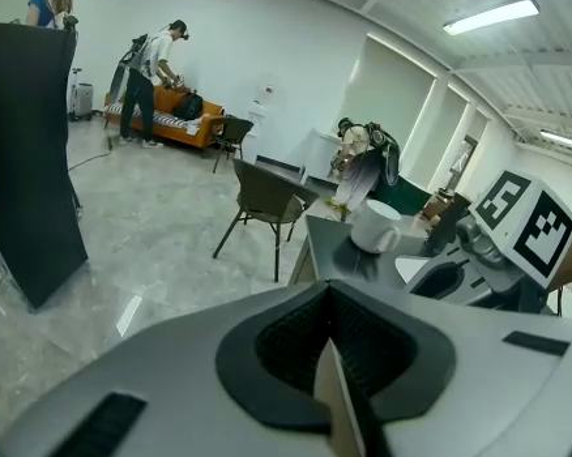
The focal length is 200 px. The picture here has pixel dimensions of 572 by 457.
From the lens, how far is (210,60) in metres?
2.180

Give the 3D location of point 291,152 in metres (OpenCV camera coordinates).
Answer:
(0.070, -1.204, 2.973)

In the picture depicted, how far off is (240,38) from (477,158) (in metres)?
5.140

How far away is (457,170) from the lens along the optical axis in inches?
131.40

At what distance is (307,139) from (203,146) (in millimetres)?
1545

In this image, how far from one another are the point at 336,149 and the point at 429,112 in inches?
81.15

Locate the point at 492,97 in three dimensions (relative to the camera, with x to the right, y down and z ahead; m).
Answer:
(3.927, -2.352, 1.939)

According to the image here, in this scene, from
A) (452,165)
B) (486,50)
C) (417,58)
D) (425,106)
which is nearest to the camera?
(486,50)

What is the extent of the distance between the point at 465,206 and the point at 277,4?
3391 mm

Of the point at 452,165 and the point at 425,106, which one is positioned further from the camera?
the point at 452,165

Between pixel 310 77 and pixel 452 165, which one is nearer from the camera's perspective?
pixel 310 77

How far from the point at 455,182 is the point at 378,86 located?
301.9cm

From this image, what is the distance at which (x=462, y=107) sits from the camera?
95.57 inches

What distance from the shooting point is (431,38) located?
5.191ft

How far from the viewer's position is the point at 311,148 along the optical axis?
2.646 m

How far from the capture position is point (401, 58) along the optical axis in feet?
6.826

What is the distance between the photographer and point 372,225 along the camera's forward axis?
0.367 metres

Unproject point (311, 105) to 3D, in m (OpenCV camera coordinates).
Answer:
(0.333, -1.836, 2.556)

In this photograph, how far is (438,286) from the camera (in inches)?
7.20

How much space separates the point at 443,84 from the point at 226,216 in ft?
13.268

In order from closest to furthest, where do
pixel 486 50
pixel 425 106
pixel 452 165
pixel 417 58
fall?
pixel 486 50 < pixel 417 58 < pixel 425 106 < pixel 452 165

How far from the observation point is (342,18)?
5.833 ft

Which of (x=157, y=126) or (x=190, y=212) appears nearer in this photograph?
(x=190, y=212)
